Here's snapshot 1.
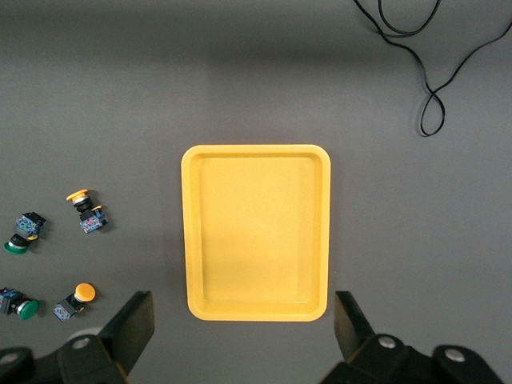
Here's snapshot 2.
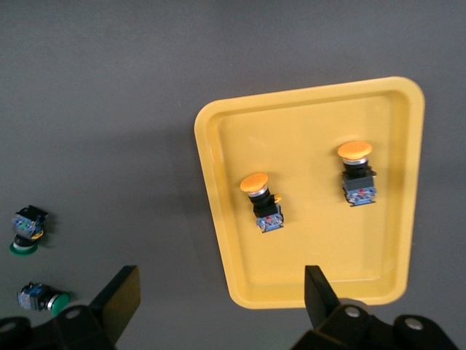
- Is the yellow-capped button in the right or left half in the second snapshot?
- right
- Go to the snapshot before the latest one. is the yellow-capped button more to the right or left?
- left
